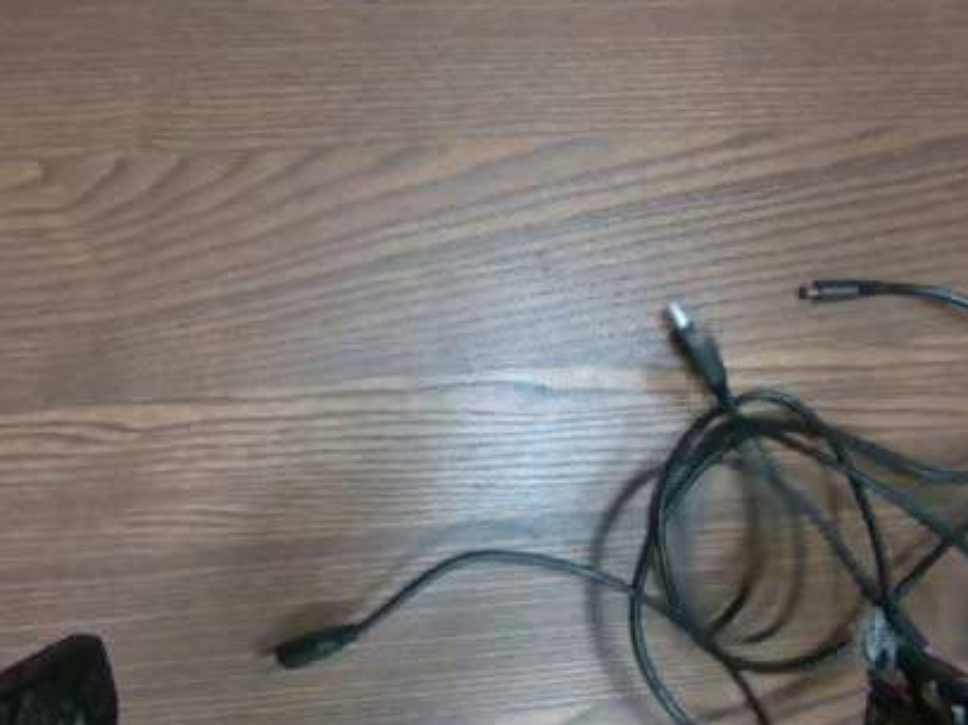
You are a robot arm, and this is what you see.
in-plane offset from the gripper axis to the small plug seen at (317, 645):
left 0.08 m, down 0.18 m
